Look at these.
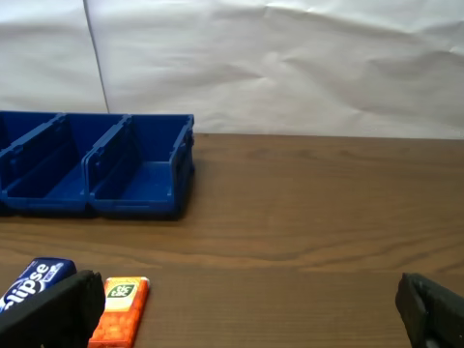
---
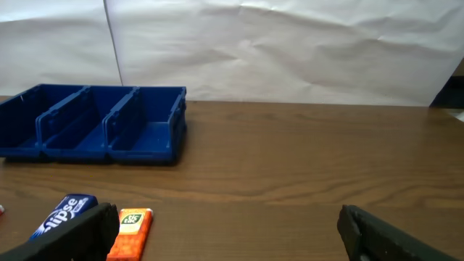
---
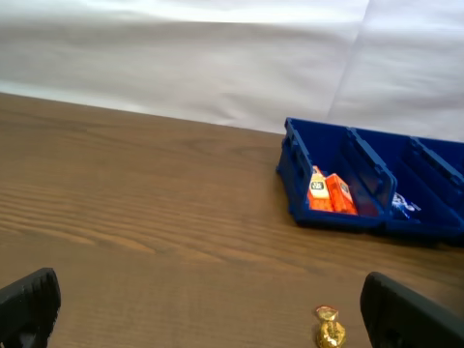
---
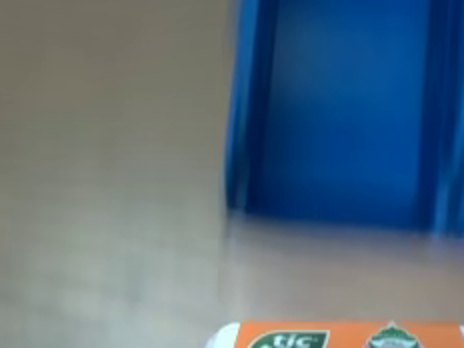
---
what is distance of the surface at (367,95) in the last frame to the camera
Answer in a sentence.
The surface at (367,95) in the last frame sits about 32.5 cm away.
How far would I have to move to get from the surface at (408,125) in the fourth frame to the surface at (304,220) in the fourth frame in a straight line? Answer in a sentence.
That's roughly 7.2 cm.
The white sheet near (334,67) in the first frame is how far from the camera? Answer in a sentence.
The depth is 53.2 cm.
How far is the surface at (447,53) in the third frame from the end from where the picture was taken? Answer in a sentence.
It's about 55.0 cm away.
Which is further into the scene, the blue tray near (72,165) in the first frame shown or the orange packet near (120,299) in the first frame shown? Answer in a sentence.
The blue tray is further away.
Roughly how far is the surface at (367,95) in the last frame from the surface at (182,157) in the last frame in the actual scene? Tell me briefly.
Somewhere around 9.8 cm.
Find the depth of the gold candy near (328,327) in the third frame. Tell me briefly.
Depth: 26.5 cm.
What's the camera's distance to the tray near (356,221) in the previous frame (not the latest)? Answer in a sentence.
The depth is 37.9 cm.
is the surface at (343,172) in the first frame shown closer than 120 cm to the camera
yes
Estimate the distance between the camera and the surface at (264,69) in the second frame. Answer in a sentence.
It's roughly 56.1 cm from the lens.
